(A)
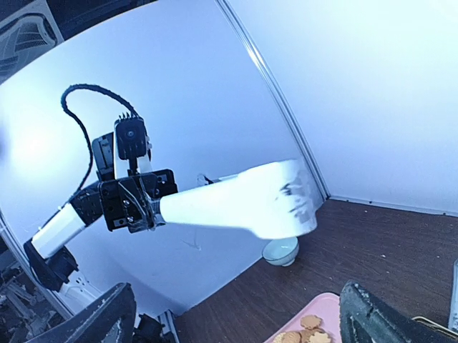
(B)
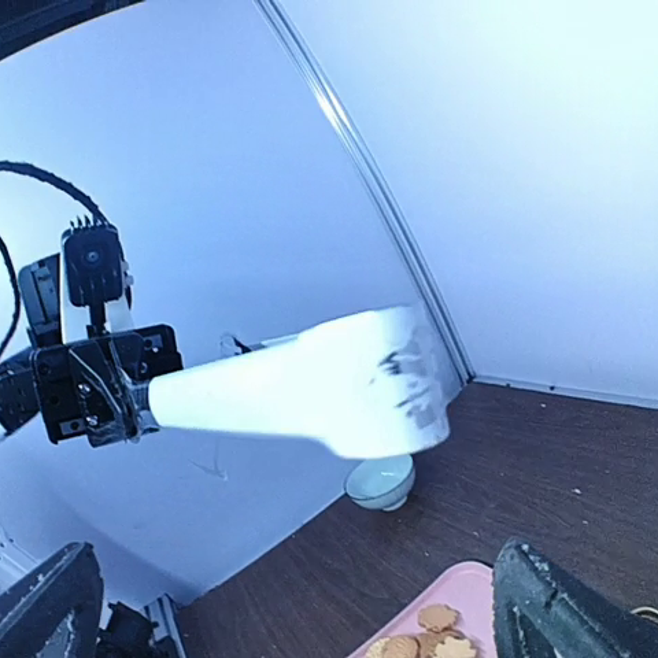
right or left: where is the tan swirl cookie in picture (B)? right
